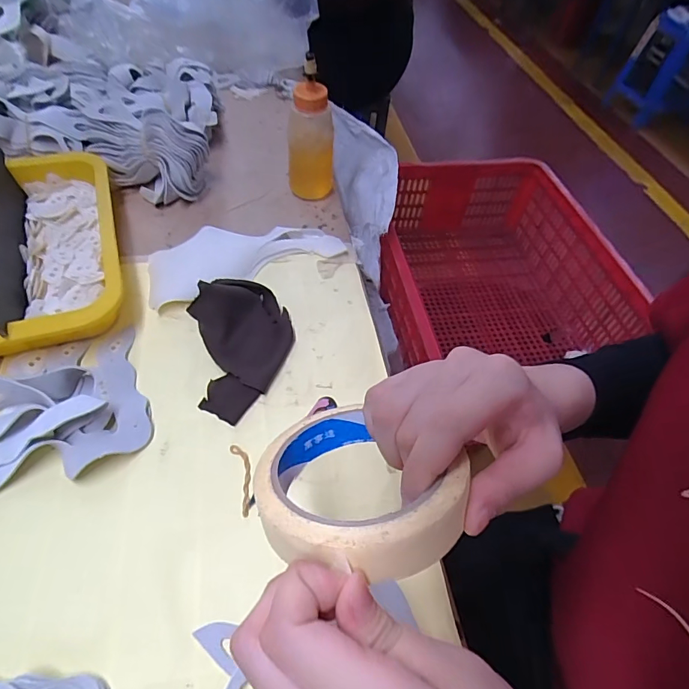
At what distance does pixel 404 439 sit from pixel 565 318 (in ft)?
2.907

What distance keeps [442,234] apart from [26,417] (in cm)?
100.8

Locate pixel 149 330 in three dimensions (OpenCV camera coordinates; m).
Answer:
(-0.174, -0.012, 0.386)

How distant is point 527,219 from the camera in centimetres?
106.2

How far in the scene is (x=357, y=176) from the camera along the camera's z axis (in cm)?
81.9

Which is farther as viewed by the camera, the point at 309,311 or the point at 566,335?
the point at 566,335

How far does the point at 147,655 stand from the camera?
0.244m

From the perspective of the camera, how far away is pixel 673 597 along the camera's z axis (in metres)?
0.234

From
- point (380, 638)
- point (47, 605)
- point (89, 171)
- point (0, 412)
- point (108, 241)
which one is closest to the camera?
point (380, 638)

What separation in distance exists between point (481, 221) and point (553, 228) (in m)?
0.188

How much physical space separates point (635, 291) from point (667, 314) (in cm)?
53.9

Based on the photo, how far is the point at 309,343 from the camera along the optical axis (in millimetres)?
394

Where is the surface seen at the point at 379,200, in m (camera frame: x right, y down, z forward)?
(0.059, -0.249, 0.778)

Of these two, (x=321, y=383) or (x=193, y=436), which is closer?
(x=193, y=436)

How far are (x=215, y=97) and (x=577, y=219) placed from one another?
73.5cm

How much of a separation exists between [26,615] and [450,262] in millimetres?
996

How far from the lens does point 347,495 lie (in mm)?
308

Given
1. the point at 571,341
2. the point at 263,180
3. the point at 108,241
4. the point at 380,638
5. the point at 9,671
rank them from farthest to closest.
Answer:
the point at 571,341
the point at 263,180
the point at 108,241
the point at 9,671
the point at 380,638

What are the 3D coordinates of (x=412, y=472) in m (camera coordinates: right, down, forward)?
(0.028, 0.054, 0.182)

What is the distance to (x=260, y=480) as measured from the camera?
19.8 centimetres

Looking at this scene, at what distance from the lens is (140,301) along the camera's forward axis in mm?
400

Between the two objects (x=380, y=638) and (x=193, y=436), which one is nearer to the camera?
(x=380, y=638)

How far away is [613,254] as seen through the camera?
863 millimetres
